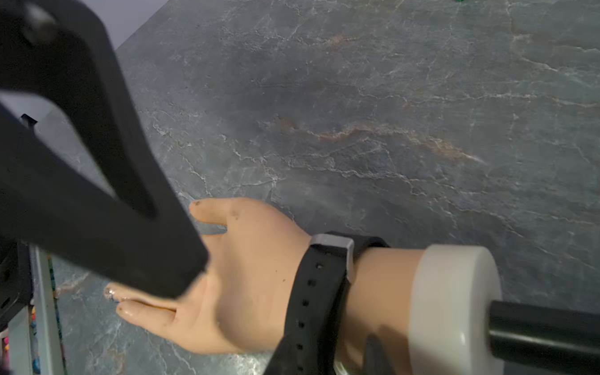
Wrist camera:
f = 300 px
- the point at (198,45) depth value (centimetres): 41
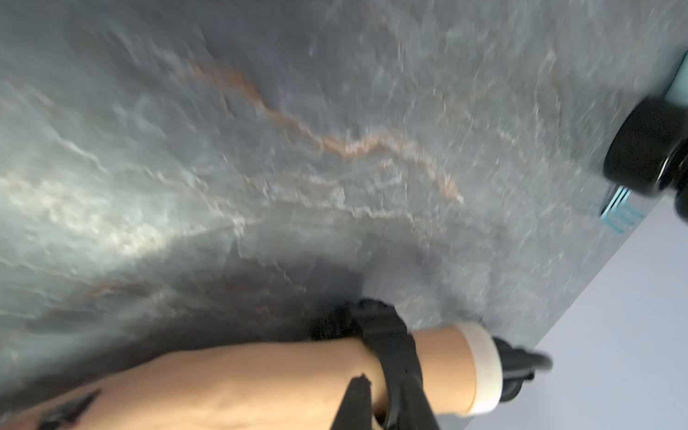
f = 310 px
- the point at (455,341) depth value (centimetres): 18
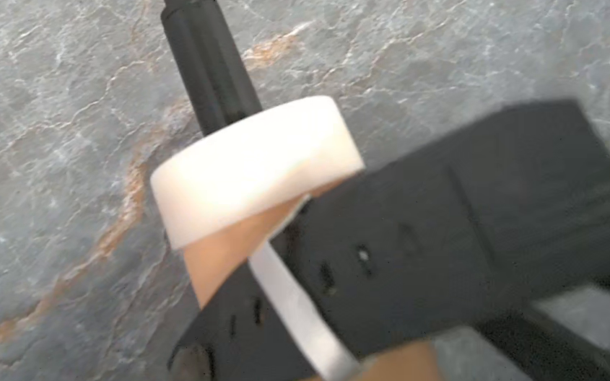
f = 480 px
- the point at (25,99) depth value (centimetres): 17
